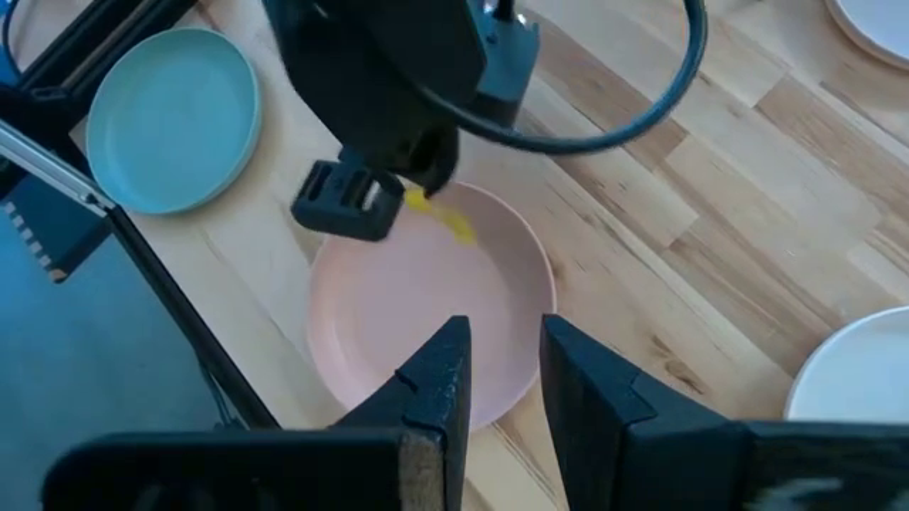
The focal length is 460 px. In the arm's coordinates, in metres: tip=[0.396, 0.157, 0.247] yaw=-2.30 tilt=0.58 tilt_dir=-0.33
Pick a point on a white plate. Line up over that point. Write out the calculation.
White plate: pixel (850, 389)
Going straight down, the gripper lands at: (561, 334)
Offset right in the image: about 0.189 m
Offset up in the image: about -0.036 m
Image right, in the arm's axes = (cos(yaw), sin(yaw)) = (cos(-2.30), sin(-2.30)) = (-0.666, -0.746)
Image up, in the arm's axes = (-sin(yaw), cos(yaw)) = (0.746, -0.666)
Move = offset right * image right + offset up * image up = 0.189 * (-0.666, -0.746) + (-0.036) * (0.746, -0.666) = (-0.153, -0.117) m
Goal = tip + move = (0.396, 0.157) + (-0.153, -0.117) = (0.243, 0.040) m
Distance to move = sqrt((-0.153)^2 + (-0.117)^2) = 0.193 m
Lined up already (within 0.02 m)? 0.193 >= 0.02, so no
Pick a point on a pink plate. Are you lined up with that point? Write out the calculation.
Pink plate: pixel (395, 284)
Going straight down, the gripper lands at: (561, 334)
Offset right in the image: about -0.134 m
Offset up in the image: about 0.042 m
Image right, in the arm's axes = (cos(yaw), sin(yaw)) = (cos(-2.30), sin(-2.30)) = (-0.666, -0.746)
Image up, in the arm's axes = (-sin(yaw), cos(yaw)) = (0.746, -0.666)
Move = offset right * image right + offset up * image up = -0.134 * (-0.666, -0.746) + 0.042 * (0.746, -0.666) = (0.121, 0.072) m
Goal = tip + move = (0.396, 0.157) + (0.121, 0.072) = (0.517, 0.229) m
Distance to move = sqrt(0.121^2 + 0.072^2) = 0.141 m
Lined up (within 0.02 m)? 0.141 >= 0.02, so no
